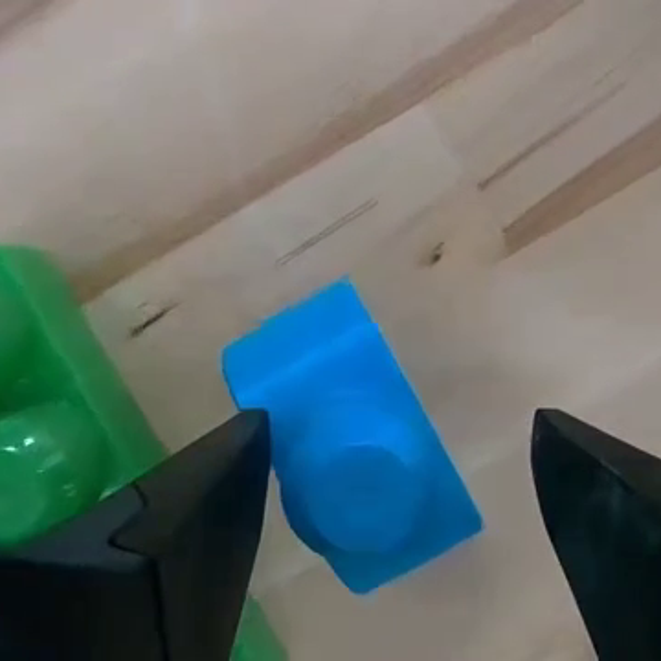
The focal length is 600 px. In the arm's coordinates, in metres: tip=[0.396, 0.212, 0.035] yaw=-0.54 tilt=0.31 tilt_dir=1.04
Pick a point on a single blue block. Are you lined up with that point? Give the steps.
Single blue block: at (353, 447)
Going straight down, the gripper lands at: (407, 439)
Offset right in the picture ~ -0.009 m
Offset up in the picture ~ 0.002 m
Picture right, in the arm's axes = (cos(yaw), sin(yaw)) = (cos(-0.54), sin(-0.54)) = (0.858, -0.514)
Picture up, in the arm's axes = (-sin(yaw), cos(yaw)) = (0.514, 0.858)
Move = offset right * picture right + offset up * picture up = -0.009 * (0.858, -0.514) + 0.002 * (0.514, 0.858) = (-0.007, 0.006) m
Target = tip + move = (0.396, 0.212) + (-0.007, 0.006) = (0.389, 0.218) m
Distance to move = sqrt((-0.007)**2 + 0.006**2) = 0.009 m
Lined up (within 0.02 m)? 0.009 < 0.02, so yes
